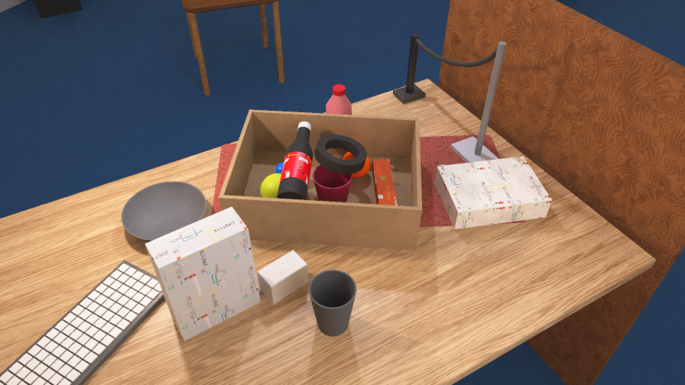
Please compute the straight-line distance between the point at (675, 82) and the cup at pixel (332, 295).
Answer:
29.5 inches
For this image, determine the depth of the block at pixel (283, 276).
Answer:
40.4 inches
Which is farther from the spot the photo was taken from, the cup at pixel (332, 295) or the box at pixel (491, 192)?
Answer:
The box
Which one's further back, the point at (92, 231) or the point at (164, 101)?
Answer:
The point at (164, 101)
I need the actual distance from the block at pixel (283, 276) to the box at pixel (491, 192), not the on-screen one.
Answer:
19.3 inches
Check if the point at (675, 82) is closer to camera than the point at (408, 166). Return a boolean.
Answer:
True
